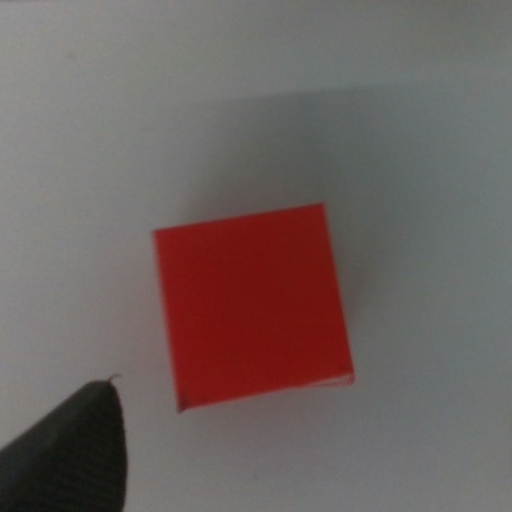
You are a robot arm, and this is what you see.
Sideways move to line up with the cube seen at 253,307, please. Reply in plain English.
The arm's lateral step to align the jaws with the cube seen at 253,307 is 0.7 inches to the left.
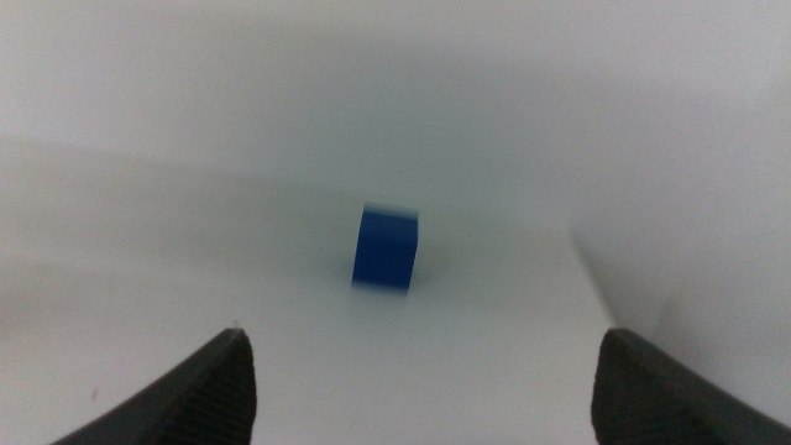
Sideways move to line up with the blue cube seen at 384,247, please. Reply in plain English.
The arm's lateral step to align the jaws with the blue cube seen at 384,247 is 0.6 inches to the left.
